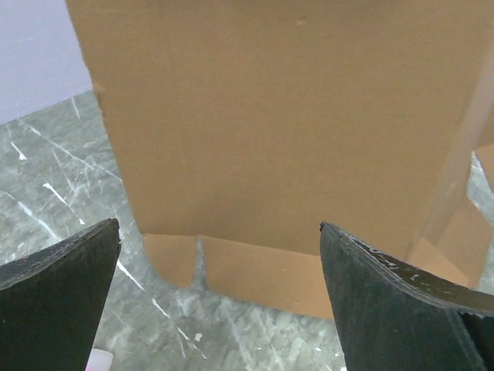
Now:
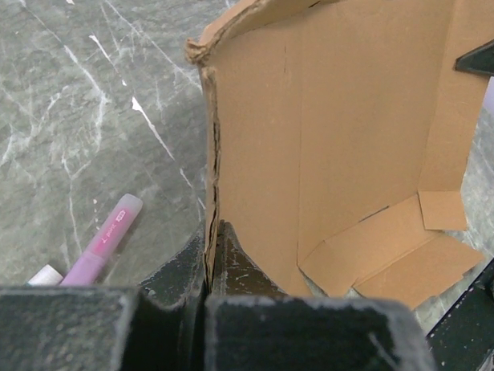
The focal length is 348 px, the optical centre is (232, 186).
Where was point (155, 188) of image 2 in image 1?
[127, 331]
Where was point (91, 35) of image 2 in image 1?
[45, 183]
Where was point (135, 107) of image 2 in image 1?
hidden
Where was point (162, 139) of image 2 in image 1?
[128, 270]
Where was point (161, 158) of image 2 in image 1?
[130, 293]
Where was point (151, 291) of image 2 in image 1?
on the gripper
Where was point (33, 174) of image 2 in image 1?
out of view
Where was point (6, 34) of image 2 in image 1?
out of view
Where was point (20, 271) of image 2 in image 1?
out of view
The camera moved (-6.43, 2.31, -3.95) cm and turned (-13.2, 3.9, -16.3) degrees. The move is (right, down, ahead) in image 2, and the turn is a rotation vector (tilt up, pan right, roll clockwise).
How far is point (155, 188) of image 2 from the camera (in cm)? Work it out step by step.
Same point in image 1: (127, 331)
Lens distortion: small
With the camera's turn undone = (127, 331) rotated by (13.2, -3.9, 16.3) degrees = (83, 211)
Parallax in x = 83 - 155 = -72 px
Pixels from centre = 83 - 232 = -149 px
Depth = (focal length * move right - pixels from centre * move ahead) / parallax = (348 * (-6.43) - (-149) * (-3.95)) / (-72) = (-2237.64 - 588.55) / (-72) = -2826.19 / (-72) = 39.3 cm
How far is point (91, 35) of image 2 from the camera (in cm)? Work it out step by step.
Same point in image 1: (45, 183)
Lens distortion: small
With the camera's turn undone = (45, 183) rotated by (13.2, -3.9, 16.3) degrees = (25, 39)
Parallax in x = 25 - 91 = -66 px
Pixels from centre = 25 - 232 = -207 px
Depth = (focal length * move right - pixels from centre * move ahead) / parallax = (348 * (-6.43) - (-207) * (-3.95)) / (-66) = (-2237.64 - 817.65) / (-66) = -3055.29 / (-66) = 46.3 cm
